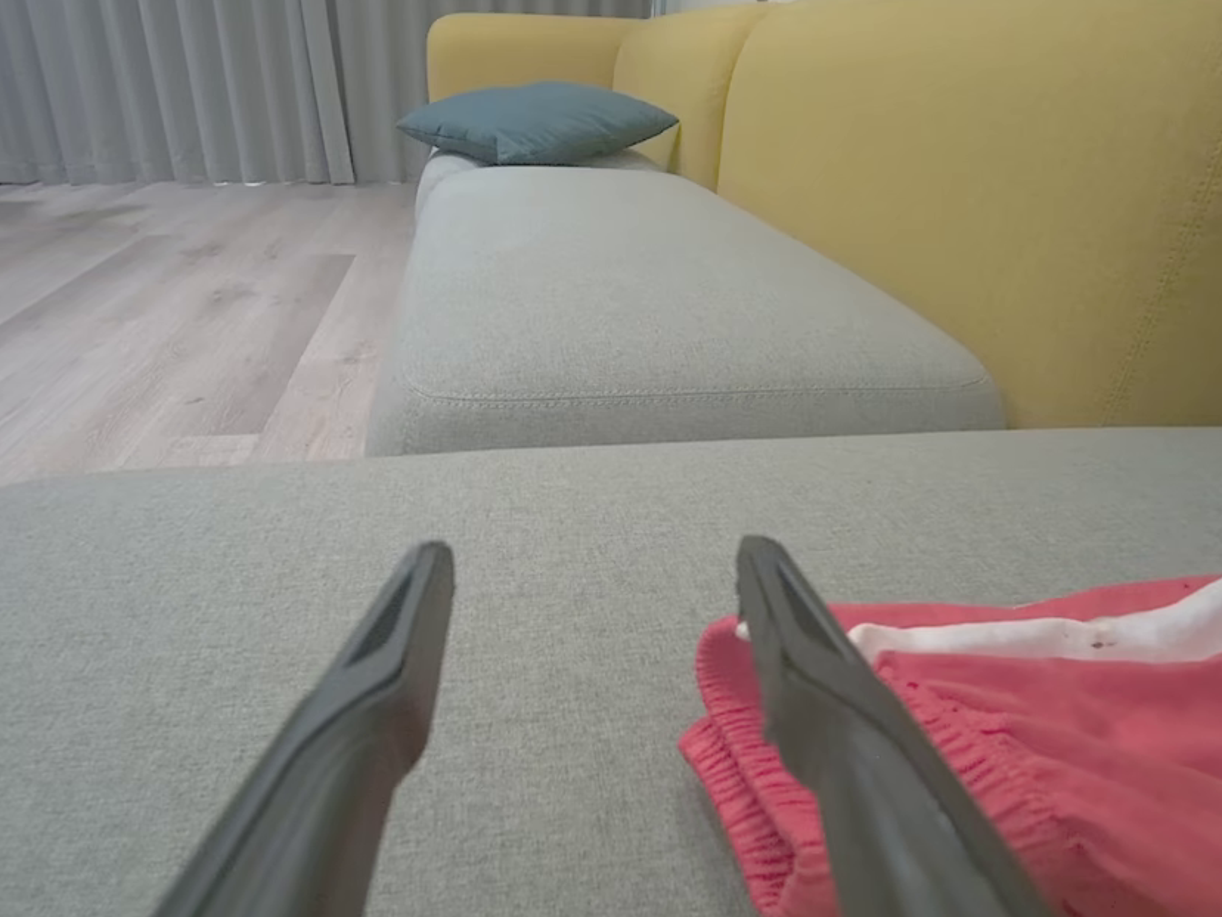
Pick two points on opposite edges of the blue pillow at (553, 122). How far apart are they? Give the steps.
Real size ≈ 65.3 cm
Edge pixels: (399, 122), (675, 122)
Size in the image = 675 − 399 = 276 px
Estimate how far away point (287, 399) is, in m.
1.329
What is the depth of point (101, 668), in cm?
25.1
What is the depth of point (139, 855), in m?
0.192
